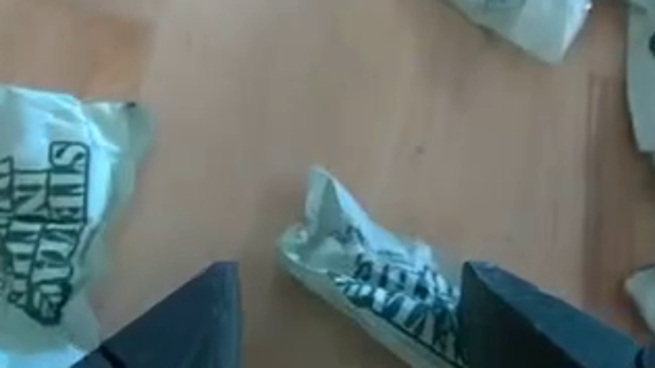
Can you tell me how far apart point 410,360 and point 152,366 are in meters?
0.053

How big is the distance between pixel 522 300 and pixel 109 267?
0.215ft

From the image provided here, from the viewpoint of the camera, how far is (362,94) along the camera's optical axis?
0.429ft

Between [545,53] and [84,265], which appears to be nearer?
[84,265]

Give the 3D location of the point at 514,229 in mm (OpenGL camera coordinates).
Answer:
(35, -9, -127)

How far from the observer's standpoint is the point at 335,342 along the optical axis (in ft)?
0.373

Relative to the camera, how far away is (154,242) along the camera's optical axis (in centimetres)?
11.4

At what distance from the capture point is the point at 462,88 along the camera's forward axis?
135 millimetres

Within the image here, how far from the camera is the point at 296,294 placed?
0.115 metres

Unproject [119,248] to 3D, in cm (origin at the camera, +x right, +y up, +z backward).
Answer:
(-3.5, -1.1, -11.2)

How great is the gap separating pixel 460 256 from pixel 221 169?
46mm

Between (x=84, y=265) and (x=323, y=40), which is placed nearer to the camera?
(x=84, y=265)

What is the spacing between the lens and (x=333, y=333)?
114 millimetres

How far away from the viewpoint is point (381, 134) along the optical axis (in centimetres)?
12.9

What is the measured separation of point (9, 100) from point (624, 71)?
12.1 cm

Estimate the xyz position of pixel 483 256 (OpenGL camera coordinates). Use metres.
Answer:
(0.028, -0.013, -0.124)

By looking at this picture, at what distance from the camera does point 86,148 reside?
11.2cm

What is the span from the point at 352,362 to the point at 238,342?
0.023 metres

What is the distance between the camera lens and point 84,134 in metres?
0.113

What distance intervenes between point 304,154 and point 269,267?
0.022 metres
